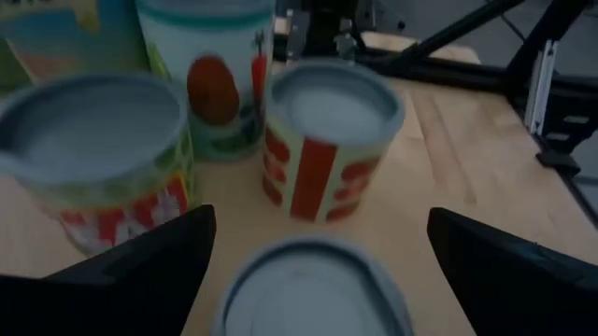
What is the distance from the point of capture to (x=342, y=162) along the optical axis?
0.411ft

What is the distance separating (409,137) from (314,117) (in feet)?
1.17

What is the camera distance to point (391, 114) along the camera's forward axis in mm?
138

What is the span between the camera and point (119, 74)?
124 mm

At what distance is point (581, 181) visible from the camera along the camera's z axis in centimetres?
44.2

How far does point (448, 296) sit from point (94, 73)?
1.076ft

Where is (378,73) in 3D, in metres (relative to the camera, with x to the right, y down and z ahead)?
(0.141, -0.178, 0.548)

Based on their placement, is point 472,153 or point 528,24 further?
point 528,24

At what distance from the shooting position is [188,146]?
4.67 inches

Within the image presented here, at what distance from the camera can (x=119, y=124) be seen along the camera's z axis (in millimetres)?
113

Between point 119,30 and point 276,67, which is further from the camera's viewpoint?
point 276,67

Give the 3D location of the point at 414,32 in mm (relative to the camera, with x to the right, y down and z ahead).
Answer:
(1046, -1284, 2774)

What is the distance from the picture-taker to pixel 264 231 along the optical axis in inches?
5.85

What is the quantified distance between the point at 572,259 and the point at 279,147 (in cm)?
9.9

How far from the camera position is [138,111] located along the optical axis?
118 mm

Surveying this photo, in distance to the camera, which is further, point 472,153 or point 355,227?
point 472,153

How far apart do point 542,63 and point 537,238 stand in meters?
0.32
